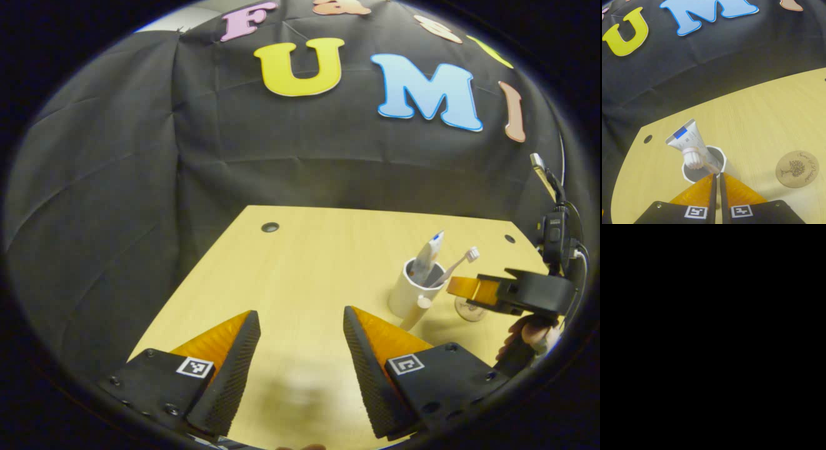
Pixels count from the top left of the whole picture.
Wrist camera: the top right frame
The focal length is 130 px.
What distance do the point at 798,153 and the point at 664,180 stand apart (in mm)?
357

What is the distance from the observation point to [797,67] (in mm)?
468

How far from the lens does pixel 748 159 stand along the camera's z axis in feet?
0.84

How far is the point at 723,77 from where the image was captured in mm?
516

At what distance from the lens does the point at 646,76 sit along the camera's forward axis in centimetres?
50.3

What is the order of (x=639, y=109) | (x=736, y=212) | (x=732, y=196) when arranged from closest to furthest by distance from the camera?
(x=736, y=212) → (x=732, y=196) → (x=639, y=109)

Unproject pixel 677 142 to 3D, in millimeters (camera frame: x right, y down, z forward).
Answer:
(-45, 41, 143)

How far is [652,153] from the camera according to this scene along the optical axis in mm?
405

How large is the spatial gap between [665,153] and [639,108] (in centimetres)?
39.7

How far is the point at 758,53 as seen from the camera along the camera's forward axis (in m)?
0.44

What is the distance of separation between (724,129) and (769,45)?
0.42 meters

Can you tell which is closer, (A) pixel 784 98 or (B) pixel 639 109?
(A) pixel 784 98

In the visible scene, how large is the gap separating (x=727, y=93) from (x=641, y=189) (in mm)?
566

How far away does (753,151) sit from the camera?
270 mm

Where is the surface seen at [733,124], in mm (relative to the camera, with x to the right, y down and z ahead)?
(61, 44, 383)

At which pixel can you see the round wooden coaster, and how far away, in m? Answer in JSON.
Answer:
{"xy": [797, 169], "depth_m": 0.180}

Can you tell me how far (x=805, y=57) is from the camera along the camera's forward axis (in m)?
0.42

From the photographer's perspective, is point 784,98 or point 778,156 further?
point 784,98
